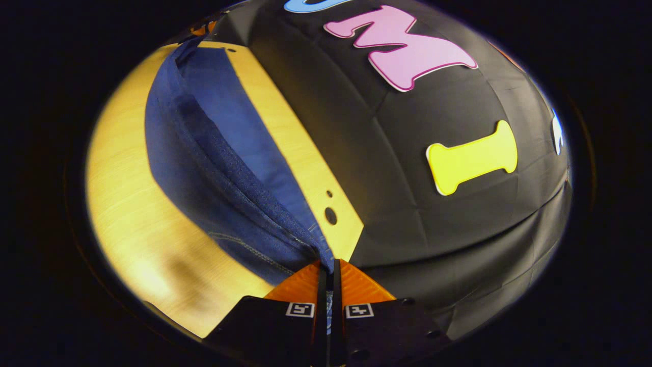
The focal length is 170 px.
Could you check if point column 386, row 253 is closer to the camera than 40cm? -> No
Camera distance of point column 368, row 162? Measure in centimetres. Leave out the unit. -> 41.3
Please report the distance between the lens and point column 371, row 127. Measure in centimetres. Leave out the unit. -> 35.4
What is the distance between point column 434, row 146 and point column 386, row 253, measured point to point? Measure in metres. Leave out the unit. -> 0.469
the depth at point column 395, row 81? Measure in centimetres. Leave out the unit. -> 25.6
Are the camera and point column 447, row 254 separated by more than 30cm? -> Yes
